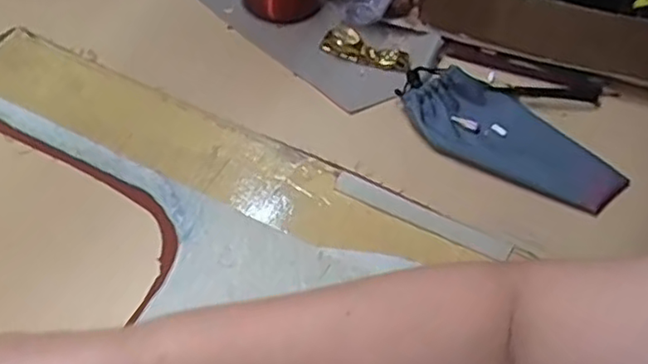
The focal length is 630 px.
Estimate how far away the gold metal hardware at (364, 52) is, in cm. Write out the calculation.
Edge pixels: (324, 35), (408, 71)
Actual span ≈ 8.1 cm
Apparent span = √((408 − 324)² + (71 − 35)²) = 91 px
Depth = focal length × actual span / apparent span = 630 × 8.1 / 91 = 56.1 cm
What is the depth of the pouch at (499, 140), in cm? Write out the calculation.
Edge pixels: (397, 92), (629, 183)
Actual span ≈ 20.2 cm
Apparent span = √((629 − 397)² + (183 − 92)²) = 249 px
Depth = focal length × actual span / apparent span = 630 × 20.2 / 249 = 51.1 cm
